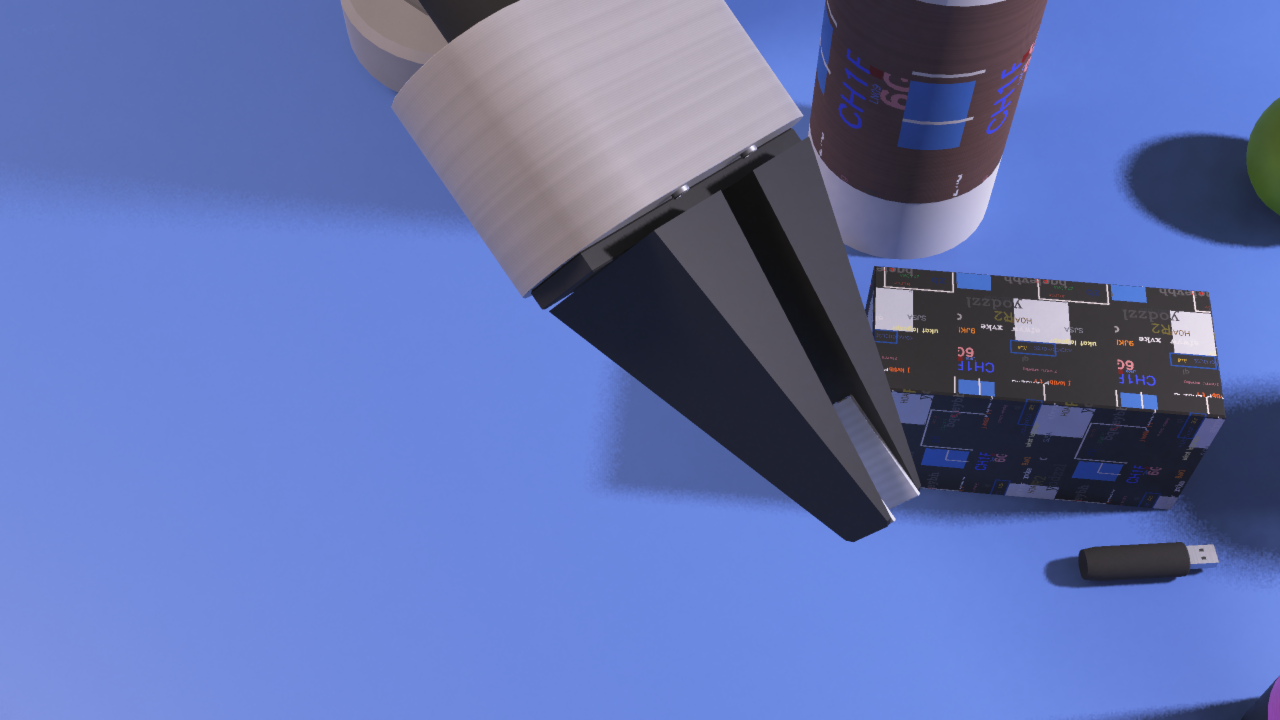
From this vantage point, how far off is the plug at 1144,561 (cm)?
Roughly 59.8 cm.

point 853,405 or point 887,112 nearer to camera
Going with point 853,405.

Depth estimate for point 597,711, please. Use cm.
About 57.7 cm from the camera.

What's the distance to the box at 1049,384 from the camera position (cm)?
The box at 1049,384 sits about 57.1 cm away.

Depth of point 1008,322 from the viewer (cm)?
I'd estimate 58.7 cm.

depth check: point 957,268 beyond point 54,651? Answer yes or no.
yes

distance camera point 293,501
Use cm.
That's 62.8 cm.

